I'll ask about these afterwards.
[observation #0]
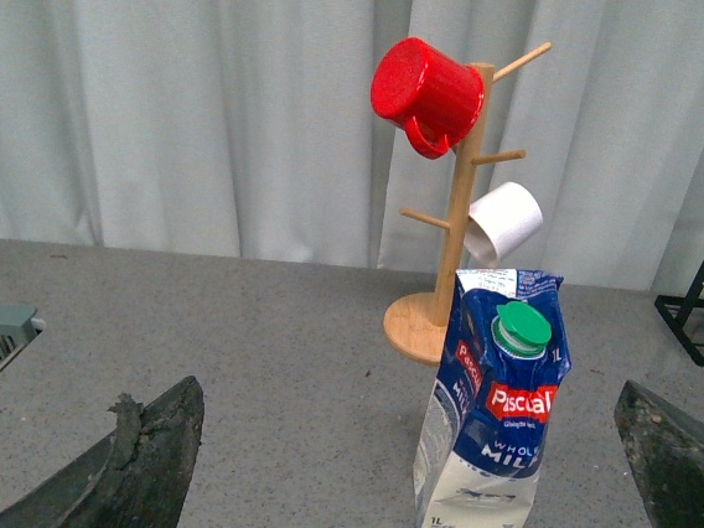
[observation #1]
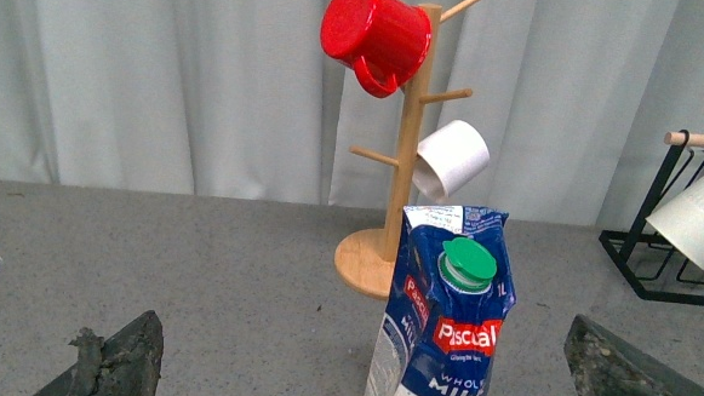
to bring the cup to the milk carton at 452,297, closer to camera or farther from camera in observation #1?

closer

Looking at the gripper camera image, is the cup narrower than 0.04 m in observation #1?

no

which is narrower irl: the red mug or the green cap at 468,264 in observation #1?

the green cap

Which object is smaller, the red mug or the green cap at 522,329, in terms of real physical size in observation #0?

the green cap

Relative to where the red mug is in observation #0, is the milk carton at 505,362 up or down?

down

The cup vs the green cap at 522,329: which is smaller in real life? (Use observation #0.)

the green cap

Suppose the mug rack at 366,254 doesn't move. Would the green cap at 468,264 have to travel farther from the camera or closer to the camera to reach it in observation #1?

farther

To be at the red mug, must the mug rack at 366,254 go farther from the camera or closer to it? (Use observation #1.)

closer

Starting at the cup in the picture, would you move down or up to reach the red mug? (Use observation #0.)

up

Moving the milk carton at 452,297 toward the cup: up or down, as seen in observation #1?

up

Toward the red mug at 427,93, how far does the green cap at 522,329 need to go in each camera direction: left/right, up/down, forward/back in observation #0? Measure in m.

0.035 m left, 0.180 m up, 0.118 m forward

